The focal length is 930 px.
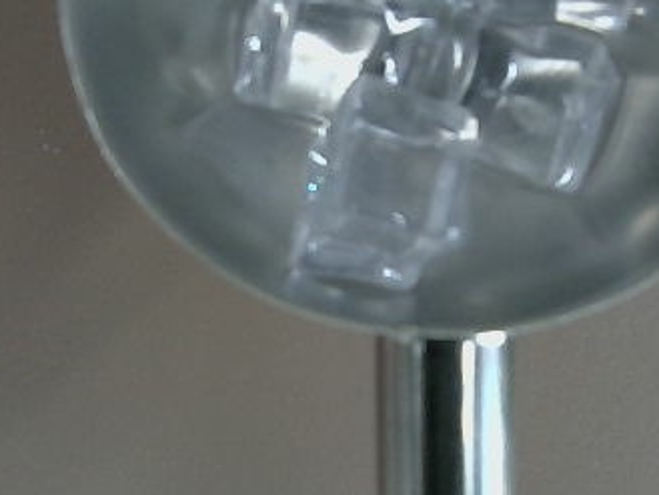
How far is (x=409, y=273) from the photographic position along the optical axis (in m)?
0.120

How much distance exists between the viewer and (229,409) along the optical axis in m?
0.308

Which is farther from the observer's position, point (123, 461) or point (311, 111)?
point (123, 461)

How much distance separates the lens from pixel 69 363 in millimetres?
301

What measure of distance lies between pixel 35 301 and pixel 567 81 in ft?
0.693

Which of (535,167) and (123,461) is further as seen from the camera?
(123,461)

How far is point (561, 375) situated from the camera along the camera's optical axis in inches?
12.01

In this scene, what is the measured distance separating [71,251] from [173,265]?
0.103 ft

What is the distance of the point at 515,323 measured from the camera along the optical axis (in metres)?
0.118

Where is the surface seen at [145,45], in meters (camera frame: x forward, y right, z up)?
(0.136, -0.027, 0.029)

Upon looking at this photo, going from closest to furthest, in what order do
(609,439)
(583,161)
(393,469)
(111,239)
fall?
(393,469) < (583,161) < (111,239) < (609,439)

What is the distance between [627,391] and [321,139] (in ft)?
0.709

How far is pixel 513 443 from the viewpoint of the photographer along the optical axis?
313 millimetres

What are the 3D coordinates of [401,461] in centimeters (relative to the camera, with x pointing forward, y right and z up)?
(11.0, 0.9, -2.5)

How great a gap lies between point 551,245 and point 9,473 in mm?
244

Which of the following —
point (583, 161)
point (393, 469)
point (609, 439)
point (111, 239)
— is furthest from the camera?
point (609, 439)

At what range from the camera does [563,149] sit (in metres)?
0.130

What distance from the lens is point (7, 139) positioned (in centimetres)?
27.7

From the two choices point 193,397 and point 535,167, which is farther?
point 193,397

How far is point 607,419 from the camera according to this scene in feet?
1.020

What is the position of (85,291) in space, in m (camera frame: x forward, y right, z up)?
(0.293, -0.077, -0.014)

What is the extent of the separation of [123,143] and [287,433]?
0.193 metres

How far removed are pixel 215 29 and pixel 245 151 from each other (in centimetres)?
1.9
